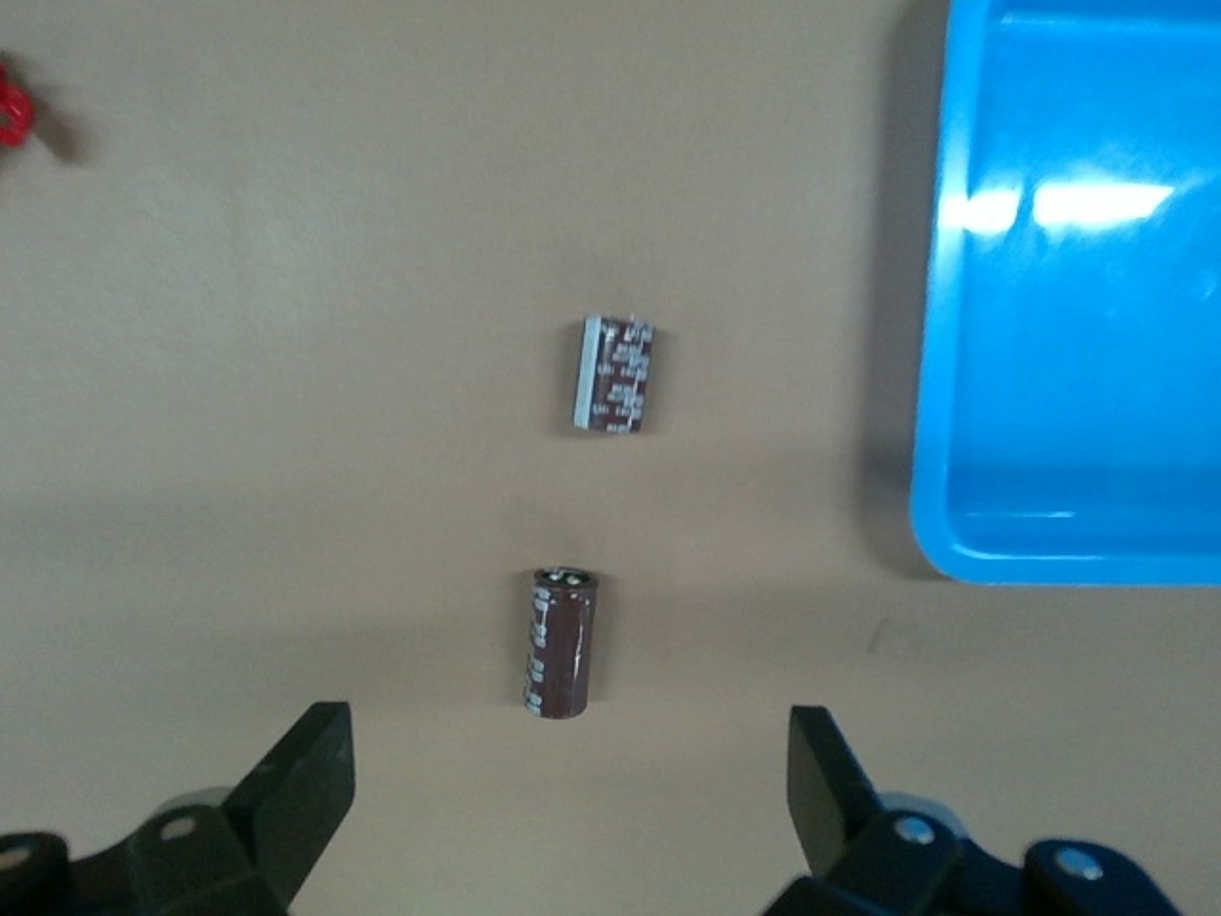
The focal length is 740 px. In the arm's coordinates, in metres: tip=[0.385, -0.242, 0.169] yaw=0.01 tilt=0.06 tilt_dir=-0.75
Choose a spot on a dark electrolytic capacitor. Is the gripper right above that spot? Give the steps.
Dark electrolytic capacitor: pixel (565, 592)
Where the gripper would land: (578, 553)
Offset right in the picture ≈ -0.006 m
Offset up in the picture ≈ -0.011 m
Picture right, in the arm's axes = (cos(yaw), sin(yaw)) = (cos(0.01), sin(0.01)) = (1.000, 0.010)
Picture up, in the arm's axes = (-sin(yaw), cos(yaw)) = (-0.010, 1.000)
Move = offset right × picture right + offset up × picture up = -0.006 × (1.000, 0.010) + (-0.011) × (-0.010, 1.000) = (-0.006, -0.011) m
New position = tip + move = (0.385, -0.242) + (-0.006, -0.011) = (0.379, -0.253) m
Distance to move = √((-0.006)² + (-0.011)²) = 0.013 m
Lined up (within 0.02 m)? 0.013 < 0.02, so yes
